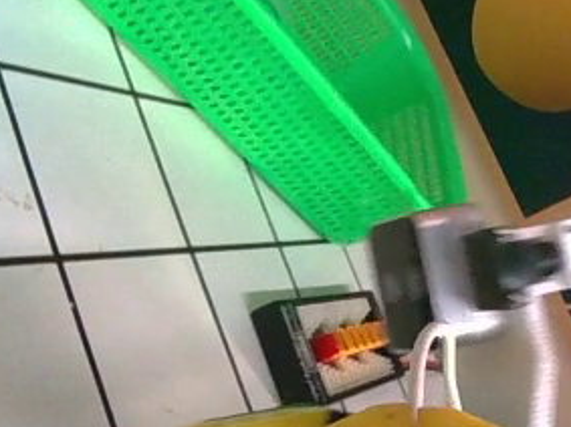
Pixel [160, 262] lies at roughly 17 inches from the camera.
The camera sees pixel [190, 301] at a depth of 17 inches.
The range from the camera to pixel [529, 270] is 9 inches.
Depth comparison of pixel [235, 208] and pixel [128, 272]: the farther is pixel [235, 208].
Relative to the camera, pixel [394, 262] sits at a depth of 9 inches.
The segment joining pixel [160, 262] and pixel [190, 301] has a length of 1 inch.
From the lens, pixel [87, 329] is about 15 inches away.
